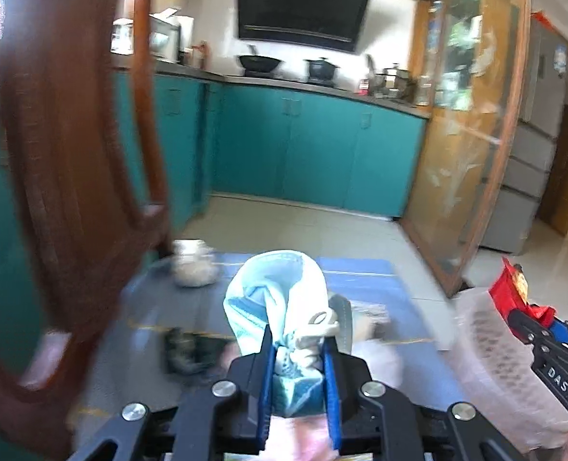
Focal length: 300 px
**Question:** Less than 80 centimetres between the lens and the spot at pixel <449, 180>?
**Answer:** no

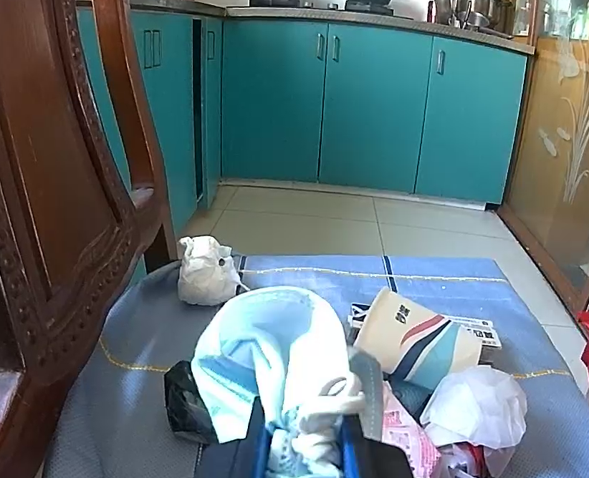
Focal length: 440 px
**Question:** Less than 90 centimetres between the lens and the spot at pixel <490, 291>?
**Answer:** yes

